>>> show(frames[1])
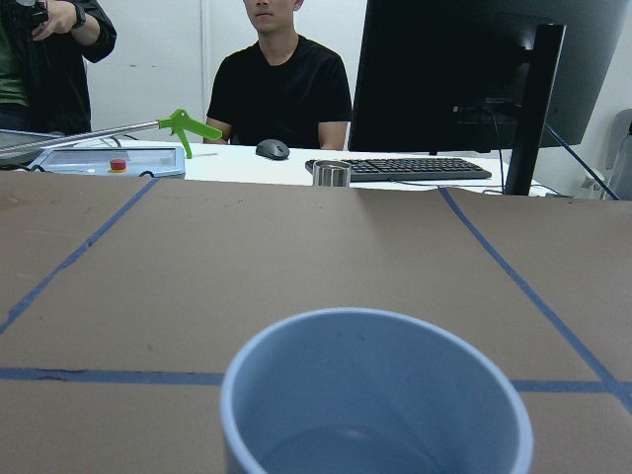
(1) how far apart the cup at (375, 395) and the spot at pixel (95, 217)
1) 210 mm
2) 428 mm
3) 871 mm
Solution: 2
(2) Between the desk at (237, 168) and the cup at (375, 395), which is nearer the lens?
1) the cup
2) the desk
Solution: 1
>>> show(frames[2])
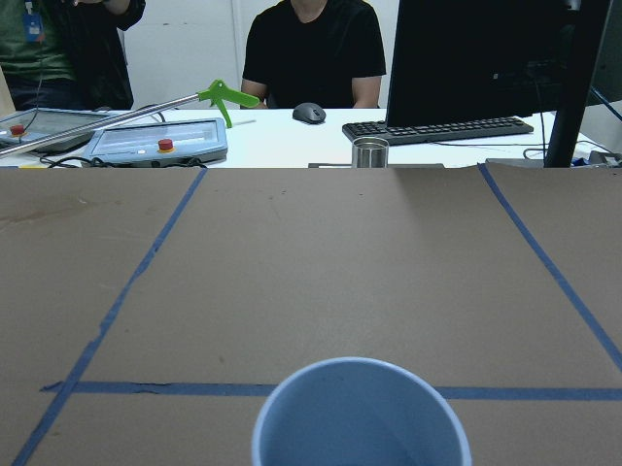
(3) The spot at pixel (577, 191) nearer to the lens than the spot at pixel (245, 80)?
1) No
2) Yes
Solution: 2
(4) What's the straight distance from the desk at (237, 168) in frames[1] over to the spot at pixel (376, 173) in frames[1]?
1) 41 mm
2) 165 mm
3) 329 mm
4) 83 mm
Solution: 3
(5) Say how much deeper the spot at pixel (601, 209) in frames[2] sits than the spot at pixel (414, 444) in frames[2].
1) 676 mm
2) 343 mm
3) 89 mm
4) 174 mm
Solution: 2
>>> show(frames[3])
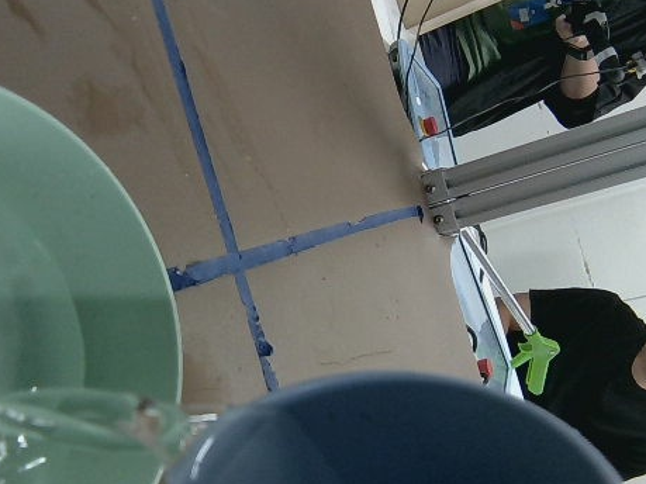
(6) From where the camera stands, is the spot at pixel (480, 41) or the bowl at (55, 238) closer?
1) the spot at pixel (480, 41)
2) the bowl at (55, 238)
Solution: 2
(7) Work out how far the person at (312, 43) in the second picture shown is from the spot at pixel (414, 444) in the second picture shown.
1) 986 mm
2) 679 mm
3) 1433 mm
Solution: 3
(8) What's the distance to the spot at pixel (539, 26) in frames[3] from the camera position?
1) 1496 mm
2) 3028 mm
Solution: 1
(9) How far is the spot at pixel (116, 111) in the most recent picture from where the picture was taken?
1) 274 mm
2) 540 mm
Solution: 1
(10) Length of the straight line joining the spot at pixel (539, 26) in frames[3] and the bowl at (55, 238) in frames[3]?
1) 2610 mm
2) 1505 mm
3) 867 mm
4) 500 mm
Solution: 2
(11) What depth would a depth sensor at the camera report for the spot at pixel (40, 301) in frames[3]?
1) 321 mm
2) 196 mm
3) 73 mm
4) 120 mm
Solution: 2
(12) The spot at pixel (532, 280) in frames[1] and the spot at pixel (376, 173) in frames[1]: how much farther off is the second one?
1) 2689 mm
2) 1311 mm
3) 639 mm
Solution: 3
